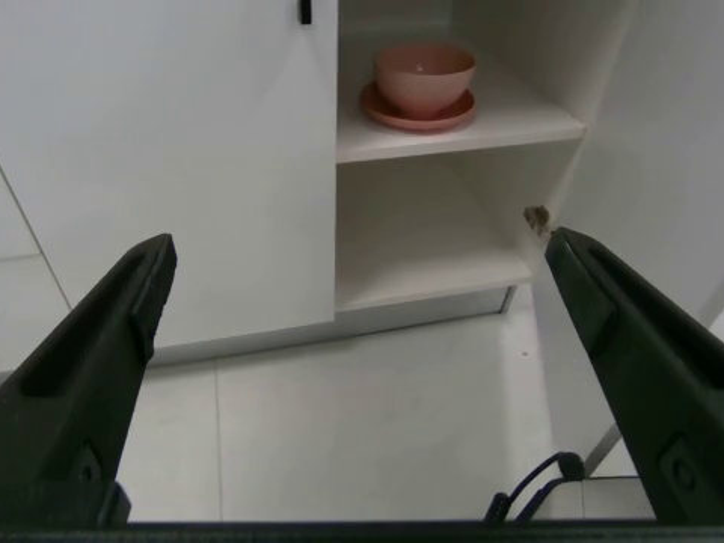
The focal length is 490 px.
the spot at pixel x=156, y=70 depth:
504 millimetres
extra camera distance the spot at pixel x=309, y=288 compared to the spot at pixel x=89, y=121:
223 millimetres
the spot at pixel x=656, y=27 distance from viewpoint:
597 millimetres
